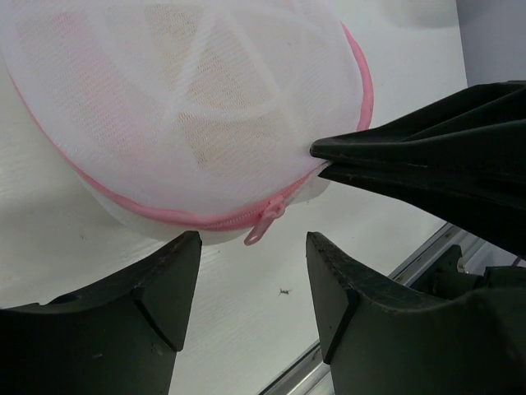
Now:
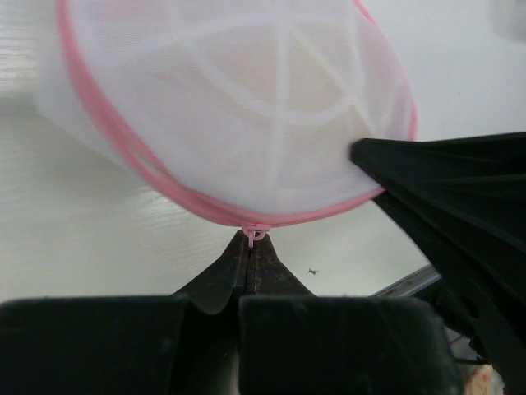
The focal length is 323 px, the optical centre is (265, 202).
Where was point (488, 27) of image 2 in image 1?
[389, 22]
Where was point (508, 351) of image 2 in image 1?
moved
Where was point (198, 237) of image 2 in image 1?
hidden
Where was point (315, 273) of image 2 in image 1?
[288, 293]
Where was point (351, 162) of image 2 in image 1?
moved
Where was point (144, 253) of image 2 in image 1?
hidden
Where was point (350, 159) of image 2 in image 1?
moved
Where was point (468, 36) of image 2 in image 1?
[372, 33]
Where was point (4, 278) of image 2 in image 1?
out of view
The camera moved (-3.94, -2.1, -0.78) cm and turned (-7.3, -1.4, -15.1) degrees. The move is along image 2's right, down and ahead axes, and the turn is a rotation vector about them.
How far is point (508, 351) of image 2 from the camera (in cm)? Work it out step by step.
In image 1: it moved, so can't triangulate
Depth by eye ≈ 11.0 cm
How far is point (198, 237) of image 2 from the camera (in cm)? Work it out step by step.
In image 1: hidden, so can't triangulate
Depth by eye ≈ 23.8 cm
